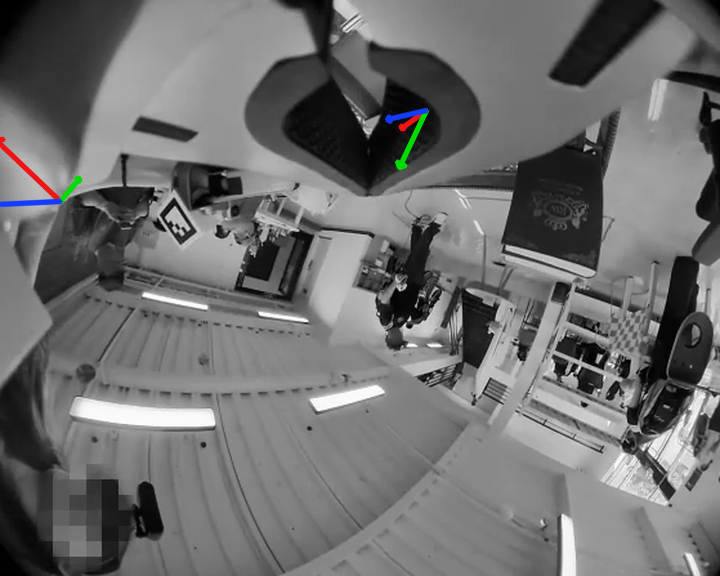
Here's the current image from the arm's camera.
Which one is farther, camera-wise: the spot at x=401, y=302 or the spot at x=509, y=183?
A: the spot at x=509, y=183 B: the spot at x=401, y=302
B
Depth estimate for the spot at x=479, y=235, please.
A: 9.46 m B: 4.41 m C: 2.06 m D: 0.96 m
C
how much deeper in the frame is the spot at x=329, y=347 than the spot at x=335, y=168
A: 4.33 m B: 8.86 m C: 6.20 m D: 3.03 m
A
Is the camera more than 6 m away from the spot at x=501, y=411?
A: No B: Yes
A
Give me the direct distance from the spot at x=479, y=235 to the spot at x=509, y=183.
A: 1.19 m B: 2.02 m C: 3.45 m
B
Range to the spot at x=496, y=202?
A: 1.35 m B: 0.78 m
A
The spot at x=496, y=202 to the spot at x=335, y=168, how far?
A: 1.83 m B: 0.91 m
A
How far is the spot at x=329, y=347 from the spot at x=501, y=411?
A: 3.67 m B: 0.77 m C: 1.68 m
A
